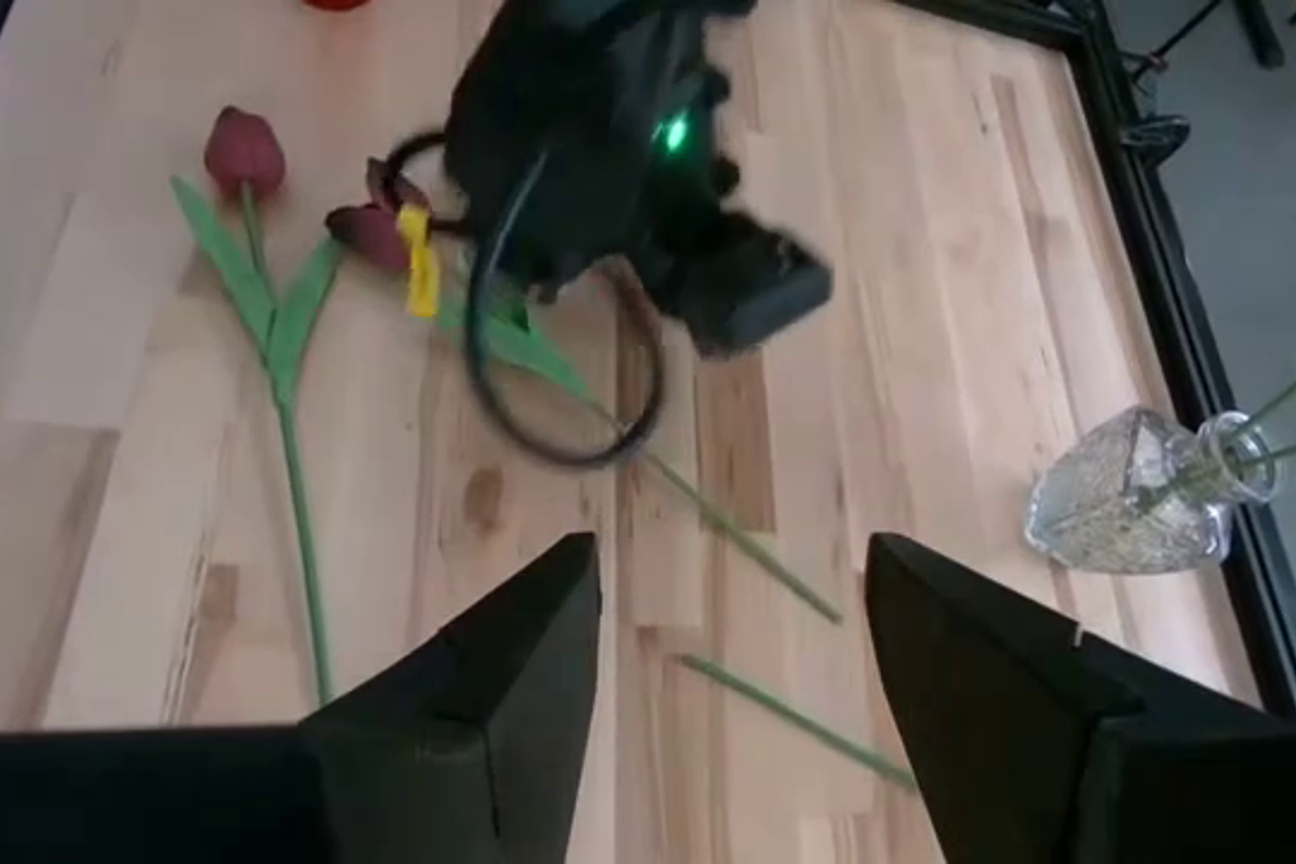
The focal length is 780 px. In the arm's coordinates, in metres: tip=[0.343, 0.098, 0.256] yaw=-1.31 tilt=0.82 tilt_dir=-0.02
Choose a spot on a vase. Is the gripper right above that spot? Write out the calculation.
Vase: pixel (1138, 493)
Spot straight below the gripper: (533, 713)
Gap right in the picture ≈ 0.284 m
Gap up in the picture ≈ 0.104 m
Picture right, in the arm's axes = (cos(yaw), sin(yaw)) = (cos(-1.31), sin(-1.31)) = (0.258, -0.966)
Picture up, in the arm's axes = (-sin(yaw), cos(yaw)) = (0.966, 0.258)
Move = gap right · picture right + gap up · picture up = 0.284 · (0.258, -0.966) + 0.104 · (0.966, 0.258) = (0.174, -0.248) m
Goal = tip + move = (0.343, 0.098) + (0.174, -0.248) = (0.517, -0.150) m
Distance to move = √(0.174² + (-0.248)²) = 0.303 m
Lined up (within 0.02 m)? 0.303 ≥ 0.02, so no
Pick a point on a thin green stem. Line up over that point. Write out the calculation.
Thin green stem: pixel (750, 692)
Spot straight below the gripper: (533, 713)
Gap right in the picture ≈ 0.104 m
Gap up in the picture ≈ 0.013 m
Picture right, in the arm's axes = (cos(yaw), sin(yaw)) = (cos(-1.31), sin(-1.31)) = (0.258, -0.966)
Picture up, in the arm's axes = (-sin(yaw), cos(yaw)) = (0.966, 0.258)
Move = gap right · picture right + gap up · picture up = 0.104 · (0.258, -0.966) + 0.013 · (0.966, 0.258) = (0.039, -0.097) m
Goal = tip + move = (0.343, 0.098) + (0.039, -0.097) = (0.382, 0.001) m
Distance to move = √(0.039² + (-0.097)²) = 0.105 m
Lined up before the move (within 0.02 m)? 0.105 ≥ 0.02, so no
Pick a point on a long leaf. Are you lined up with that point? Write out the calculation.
Long leaf: pixel (226, 255)
Spot straight below the gripper: (533, 713)
Gap right in the picture ≈ -0.165 m
Gap up in the picture ≈ 0.204 m
Picture right, in the arm's axes = (cos(yaw), sin(yaw)) = (cos(-1.31), sin(-1.31)) = (0.258, -0.966)
Picture up, in the arm's axes = (-sin(yaw), cos(yaw)) = (0.966, 0.258)
Move = gap right · picture right + gap up · picture up = -0.165 · (0.258, -0.966) + 0.204 · (0.966, 0.258) = (0.154, 0.212) m
Goal = tip + move = (0.343, 0.098) + (0.154, 0.212) = (0.497, 0.310) m
Distance to move = √(0.154² + 0.212²) = 0.262 m
Lined up (within 0.02 m)? 0.262 ≥ 0.02, so no
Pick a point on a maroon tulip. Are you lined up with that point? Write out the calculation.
Maroon tulip: pixel (243, 154)
Spot straight below the gripper: (533, 713)
Gap right in the picture ≈ -0.162 m
Gap up in the picture ≈ 0.248 m
Picture right, in the arm's axes = (cos(yaw), sin(yaw)) = (cos(-1.31), sin(-1.31)) = (0.258, -0.966)
Picture up, in the arm's axes = (-sin(yaw), cos(yaw)) = (0.966, 0.258)
Move = gap right · picture right + gap up · picture up = -0.162 · (0.258, -0.966) + 0.248 · (0.966, 0.258) = (0.198, 0.220) m
Goal = tip + move = (0.343, 0.098) + (0.198, 0.220) = (0.541, 0.318) m
Distance to move = √(0.198² + 0.220²) = 0.296 m
Lined up (within 0.02 m)? 0.296 ≥ 0.02, so no
